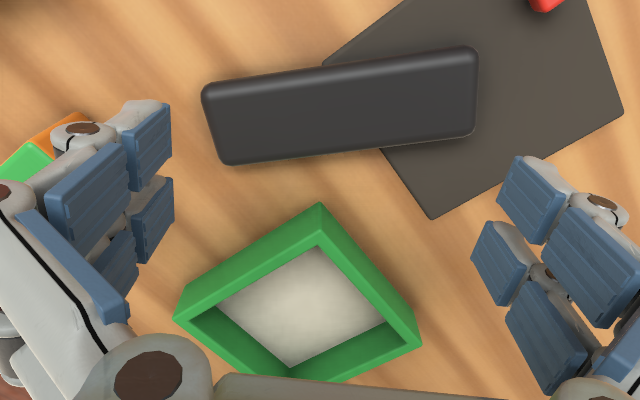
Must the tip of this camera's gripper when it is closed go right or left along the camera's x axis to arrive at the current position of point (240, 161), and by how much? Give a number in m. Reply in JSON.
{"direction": "left", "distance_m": 0.052}

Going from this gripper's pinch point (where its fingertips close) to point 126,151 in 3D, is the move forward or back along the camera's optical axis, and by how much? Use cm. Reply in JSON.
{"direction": "back", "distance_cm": 3.8}

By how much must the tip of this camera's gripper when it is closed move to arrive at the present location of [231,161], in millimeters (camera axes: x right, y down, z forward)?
(-58, -18, 83)

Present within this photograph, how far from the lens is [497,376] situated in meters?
0.36

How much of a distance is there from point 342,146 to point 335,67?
4.3 cm

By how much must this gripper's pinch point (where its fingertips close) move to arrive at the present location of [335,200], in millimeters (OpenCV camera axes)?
(4, 4, 117)

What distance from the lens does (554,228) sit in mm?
124

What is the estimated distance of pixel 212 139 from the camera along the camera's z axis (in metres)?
0.24

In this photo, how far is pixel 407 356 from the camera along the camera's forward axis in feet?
1.14

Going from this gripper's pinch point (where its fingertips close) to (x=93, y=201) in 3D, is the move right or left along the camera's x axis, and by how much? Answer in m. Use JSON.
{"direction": "left", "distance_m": 0.059}

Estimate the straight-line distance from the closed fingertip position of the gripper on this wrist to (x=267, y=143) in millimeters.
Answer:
88

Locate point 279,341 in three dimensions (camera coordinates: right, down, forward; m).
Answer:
(-0.033, 0.116, 0.327)

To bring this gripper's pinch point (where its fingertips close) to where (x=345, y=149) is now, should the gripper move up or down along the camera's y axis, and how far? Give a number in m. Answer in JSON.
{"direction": "up", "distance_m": 0.025}

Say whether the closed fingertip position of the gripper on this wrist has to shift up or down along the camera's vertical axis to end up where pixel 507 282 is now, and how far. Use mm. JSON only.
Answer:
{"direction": "down", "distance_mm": 32}

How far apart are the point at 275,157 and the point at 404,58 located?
8.8 cm

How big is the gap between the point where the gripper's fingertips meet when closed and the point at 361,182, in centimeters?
11.3

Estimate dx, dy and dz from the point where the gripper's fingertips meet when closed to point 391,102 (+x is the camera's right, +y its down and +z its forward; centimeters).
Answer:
(3.2, -4.7, 6.2)

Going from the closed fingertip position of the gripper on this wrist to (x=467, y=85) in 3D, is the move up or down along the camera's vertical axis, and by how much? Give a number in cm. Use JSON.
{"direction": "up", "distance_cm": 5.5}

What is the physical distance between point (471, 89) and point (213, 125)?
13.9 cm

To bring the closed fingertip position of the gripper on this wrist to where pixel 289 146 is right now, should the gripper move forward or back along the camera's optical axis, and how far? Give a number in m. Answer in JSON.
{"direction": "forward", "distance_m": 0.076}
